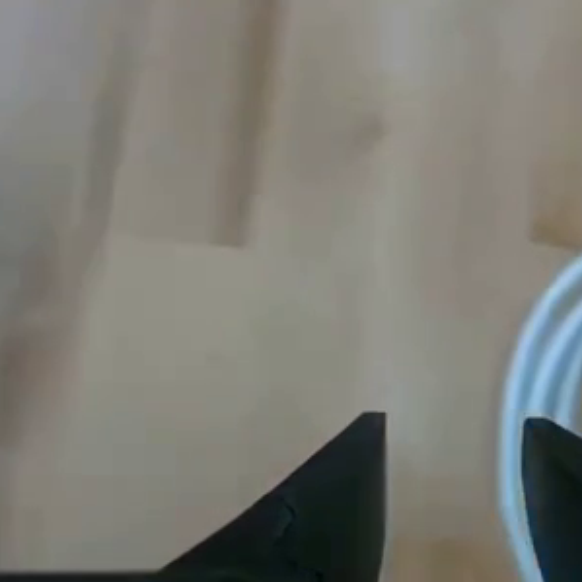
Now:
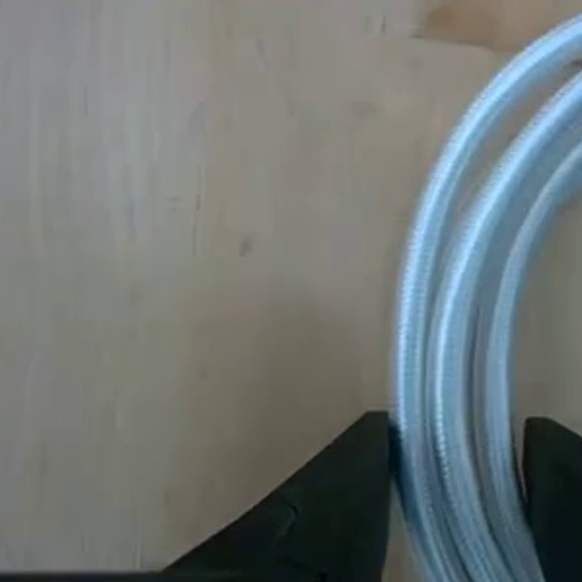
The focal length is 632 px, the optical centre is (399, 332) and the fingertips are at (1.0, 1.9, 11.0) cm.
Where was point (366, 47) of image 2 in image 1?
[501, 245]
